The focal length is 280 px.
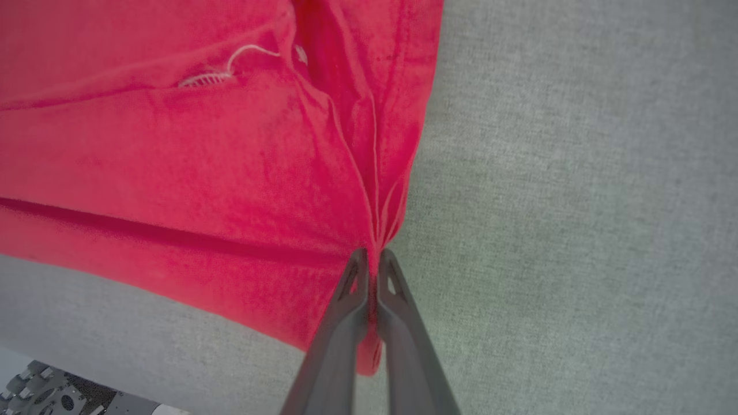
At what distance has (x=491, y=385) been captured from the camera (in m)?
0.13

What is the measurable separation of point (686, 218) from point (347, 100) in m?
0.15

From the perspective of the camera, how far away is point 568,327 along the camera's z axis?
0.401 feet

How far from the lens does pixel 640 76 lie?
0.12 m

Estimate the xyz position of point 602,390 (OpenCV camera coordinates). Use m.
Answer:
(0.106, 0.082, 0.124)

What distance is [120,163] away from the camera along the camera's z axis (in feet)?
0.42

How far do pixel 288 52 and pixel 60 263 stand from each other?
0.16 m

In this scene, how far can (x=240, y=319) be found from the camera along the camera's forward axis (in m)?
0.13

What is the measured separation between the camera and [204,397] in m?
0.15

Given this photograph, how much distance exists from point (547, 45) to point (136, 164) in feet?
0.61

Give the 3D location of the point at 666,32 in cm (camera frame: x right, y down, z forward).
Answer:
(12.7, -7.5, 11.4)

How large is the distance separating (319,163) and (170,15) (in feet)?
0.31

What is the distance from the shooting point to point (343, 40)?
10.9 cm

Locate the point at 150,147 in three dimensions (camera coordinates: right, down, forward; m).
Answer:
(-0.098, -0.027, 0.127)

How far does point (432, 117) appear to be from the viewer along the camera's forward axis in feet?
0.39

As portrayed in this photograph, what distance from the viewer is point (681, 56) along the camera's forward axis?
0.373 feet

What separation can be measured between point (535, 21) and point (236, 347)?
0.672 feet

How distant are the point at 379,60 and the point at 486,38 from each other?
0.155ft
